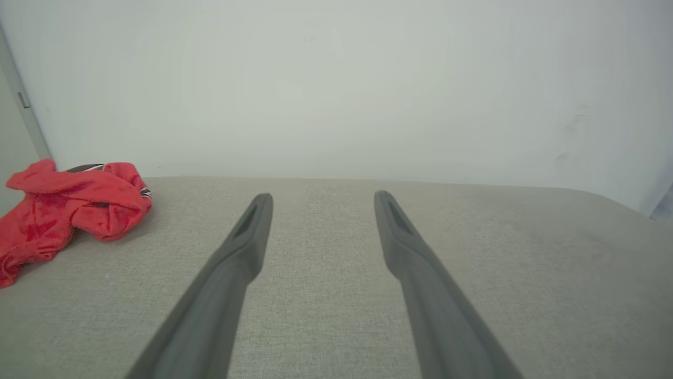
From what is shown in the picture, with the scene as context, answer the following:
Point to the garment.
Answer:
[68, 210]

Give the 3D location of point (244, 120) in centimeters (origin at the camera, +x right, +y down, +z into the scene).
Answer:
(-21.5, -14.4, 60.8)

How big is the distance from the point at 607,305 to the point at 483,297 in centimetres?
14.3

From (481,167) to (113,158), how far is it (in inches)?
38.13

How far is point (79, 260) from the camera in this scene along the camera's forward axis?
26.6 cm

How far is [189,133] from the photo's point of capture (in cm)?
61.0

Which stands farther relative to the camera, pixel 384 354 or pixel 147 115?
pixel 147 115

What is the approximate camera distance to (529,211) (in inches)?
16.96

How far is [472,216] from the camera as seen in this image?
0.397 m

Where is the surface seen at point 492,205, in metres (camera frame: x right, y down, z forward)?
(0.270, 0.041, 0.438)

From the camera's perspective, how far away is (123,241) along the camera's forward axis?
0.296 metres

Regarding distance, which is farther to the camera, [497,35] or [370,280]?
[497,35]

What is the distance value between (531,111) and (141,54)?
946 millimetres

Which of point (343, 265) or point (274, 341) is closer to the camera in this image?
point (274, 341)

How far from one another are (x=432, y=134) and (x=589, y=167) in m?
0.546

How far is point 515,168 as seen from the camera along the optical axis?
28.90 inches

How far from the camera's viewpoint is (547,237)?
0.363m

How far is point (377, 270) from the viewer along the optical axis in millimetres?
281
